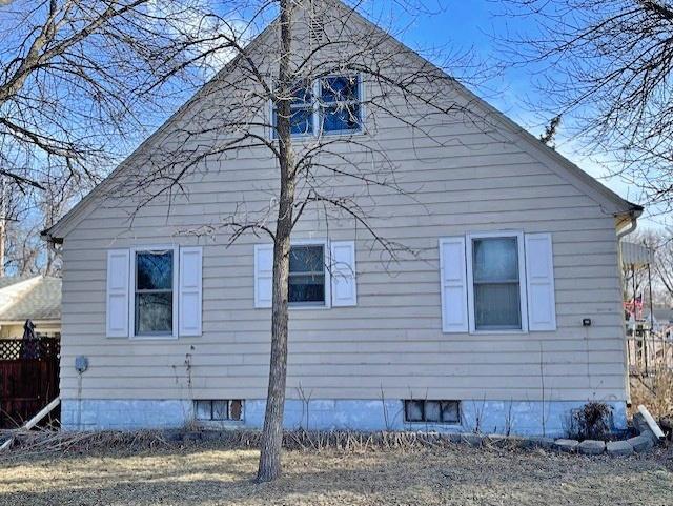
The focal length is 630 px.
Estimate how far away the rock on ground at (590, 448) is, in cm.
722.5
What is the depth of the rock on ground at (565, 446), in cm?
739.5
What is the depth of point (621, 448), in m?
7.125
